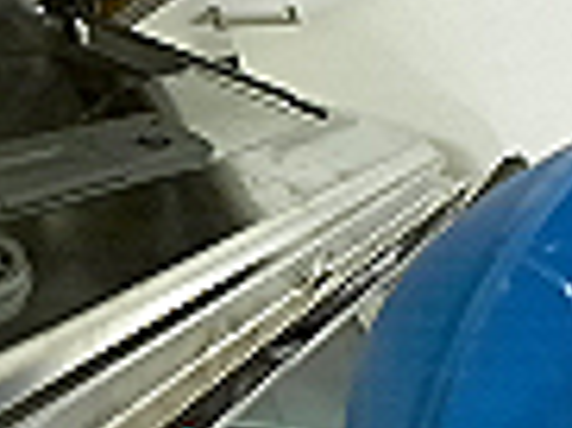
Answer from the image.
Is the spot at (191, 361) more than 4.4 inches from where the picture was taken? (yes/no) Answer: yes
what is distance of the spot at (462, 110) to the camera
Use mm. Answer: around 1130 millimeters
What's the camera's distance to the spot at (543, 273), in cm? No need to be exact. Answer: around 17 centimeters
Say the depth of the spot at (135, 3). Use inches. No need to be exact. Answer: around 31 inches
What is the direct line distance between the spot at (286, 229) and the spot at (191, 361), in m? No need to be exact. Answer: around 0.12 meters
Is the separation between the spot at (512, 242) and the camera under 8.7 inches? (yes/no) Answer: yes
